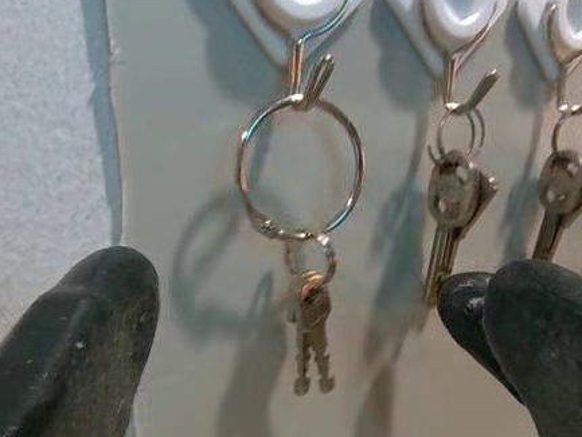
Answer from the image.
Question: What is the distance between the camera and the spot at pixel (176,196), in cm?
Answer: It's 16.0 centimeters away.

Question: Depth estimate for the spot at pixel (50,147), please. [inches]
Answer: It's 5.7 inches away.

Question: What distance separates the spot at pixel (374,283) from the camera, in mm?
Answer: Roughly 198 millimeters.

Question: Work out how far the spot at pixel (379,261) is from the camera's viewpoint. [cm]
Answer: It's roughly 19.8 centimeters from the lens.

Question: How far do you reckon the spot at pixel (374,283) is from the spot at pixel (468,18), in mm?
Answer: Looks like 96 millimeters.

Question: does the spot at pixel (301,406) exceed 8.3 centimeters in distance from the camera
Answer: yes

